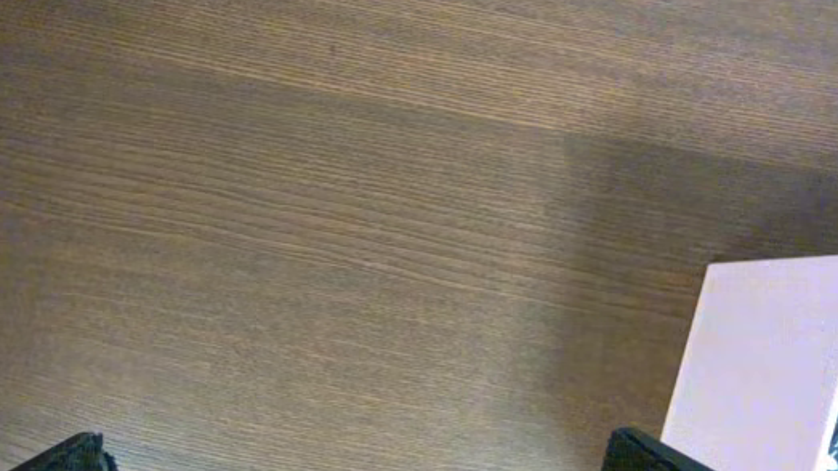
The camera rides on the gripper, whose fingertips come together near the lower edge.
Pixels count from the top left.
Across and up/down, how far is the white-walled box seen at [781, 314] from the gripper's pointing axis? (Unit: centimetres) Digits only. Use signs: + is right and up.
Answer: (19.3, -4.8)
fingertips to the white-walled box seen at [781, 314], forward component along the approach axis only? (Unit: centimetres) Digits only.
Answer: 13.3
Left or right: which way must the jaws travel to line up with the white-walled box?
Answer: right
